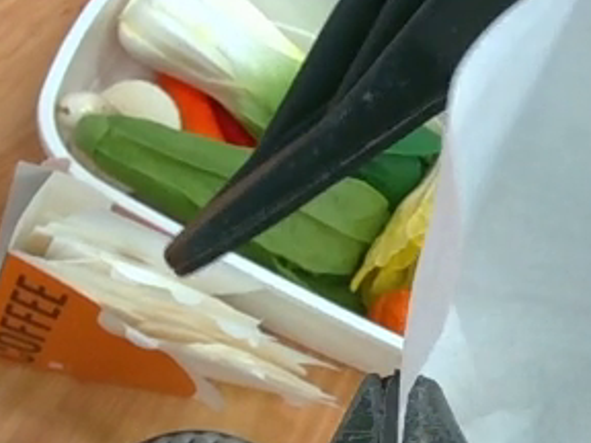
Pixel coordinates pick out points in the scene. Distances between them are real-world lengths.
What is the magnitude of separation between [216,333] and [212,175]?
126 millimetres

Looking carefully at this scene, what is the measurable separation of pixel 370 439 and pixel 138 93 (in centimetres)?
51.9

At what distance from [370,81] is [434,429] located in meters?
0.06

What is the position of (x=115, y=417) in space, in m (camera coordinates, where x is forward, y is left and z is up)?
(0.536, 0.105, -0.117)

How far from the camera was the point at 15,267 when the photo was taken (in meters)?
0.44

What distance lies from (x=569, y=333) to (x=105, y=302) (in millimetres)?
343

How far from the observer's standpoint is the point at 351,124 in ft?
0.49

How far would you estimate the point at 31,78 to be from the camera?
0.65 m

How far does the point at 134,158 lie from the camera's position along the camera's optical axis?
1.773ft

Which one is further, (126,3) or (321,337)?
(126,3)

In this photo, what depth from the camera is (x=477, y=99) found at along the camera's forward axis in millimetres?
127

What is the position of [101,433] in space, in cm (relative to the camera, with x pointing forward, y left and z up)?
(52.8, 11.2, -12.5)

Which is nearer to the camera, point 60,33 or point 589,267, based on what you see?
point 589,267

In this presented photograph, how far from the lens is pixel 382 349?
54.9 centimetres

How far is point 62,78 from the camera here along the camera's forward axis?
55.5 cm

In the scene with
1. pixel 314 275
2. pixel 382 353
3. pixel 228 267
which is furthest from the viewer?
pixel 314 275

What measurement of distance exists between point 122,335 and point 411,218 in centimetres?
21.6

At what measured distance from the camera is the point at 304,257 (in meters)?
0.58

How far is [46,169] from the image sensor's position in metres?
0.46

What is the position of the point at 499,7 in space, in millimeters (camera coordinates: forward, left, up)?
(140, -32, 34)

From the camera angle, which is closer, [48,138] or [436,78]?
[436,78]

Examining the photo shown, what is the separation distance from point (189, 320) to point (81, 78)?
0.684 feet

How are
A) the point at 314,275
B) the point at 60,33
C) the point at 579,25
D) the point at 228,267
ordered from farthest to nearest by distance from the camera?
the point at 60,33, the point at 314,275, the point at 228,267, the point at 579,25
